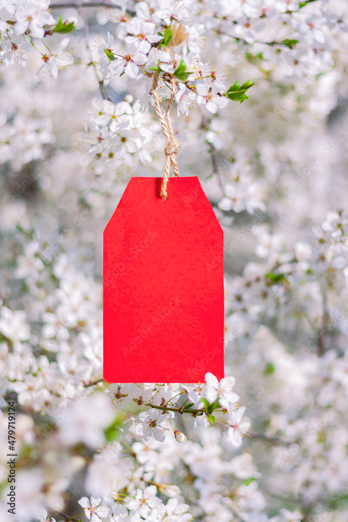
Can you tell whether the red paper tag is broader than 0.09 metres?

Nope

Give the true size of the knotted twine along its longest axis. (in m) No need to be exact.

0.07 metres

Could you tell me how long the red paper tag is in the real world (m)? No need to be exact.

0.10 metres

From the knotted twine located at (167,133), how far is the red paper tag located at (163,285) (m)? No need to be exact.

0.08 metres

